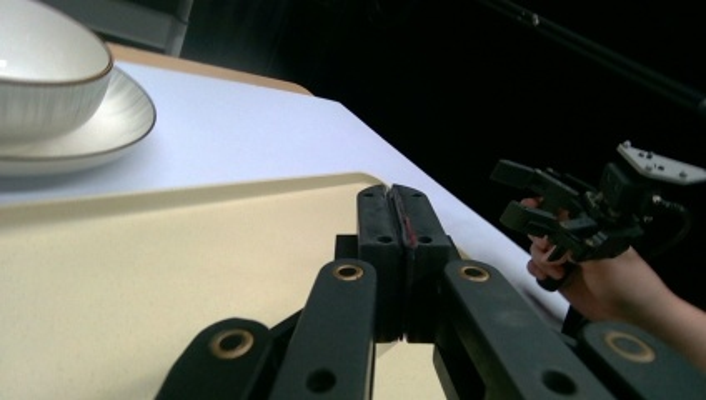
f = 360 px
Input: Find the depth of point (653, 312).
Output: ~321mm.
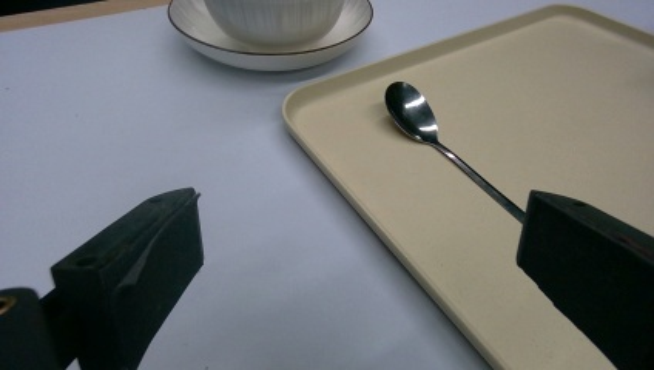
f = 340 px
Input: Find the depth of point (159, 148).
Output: ~226mm.
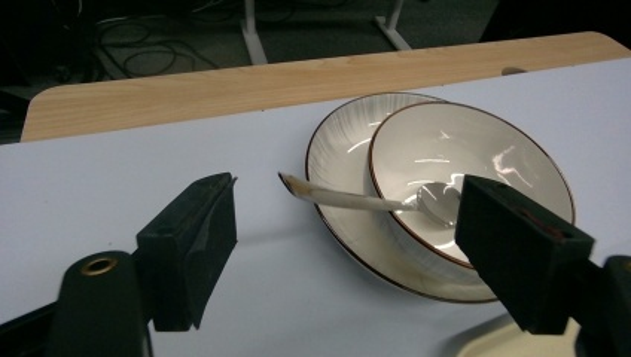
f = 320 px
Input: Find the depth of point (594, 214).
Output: ~266mm.
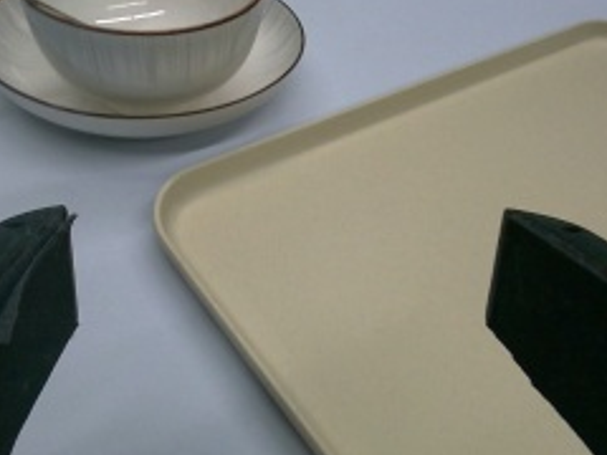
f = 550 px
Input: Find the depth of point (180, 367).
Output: ~193mm.
